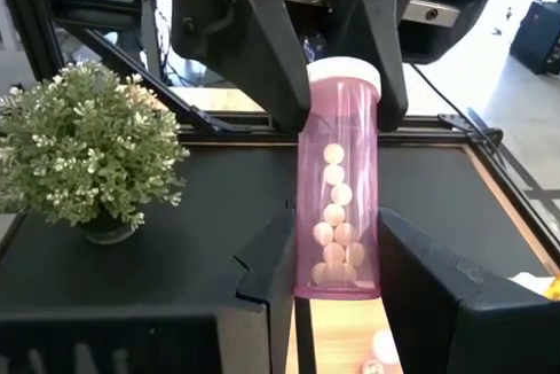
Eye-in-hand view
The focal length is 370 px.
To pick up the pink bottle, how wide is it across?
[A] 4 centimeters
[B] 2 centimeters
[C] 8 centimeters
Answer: B
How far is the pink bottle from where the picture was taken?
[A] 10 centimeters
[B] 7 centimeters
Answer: A
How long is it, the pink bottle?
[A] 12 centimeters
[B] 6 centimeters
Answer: B
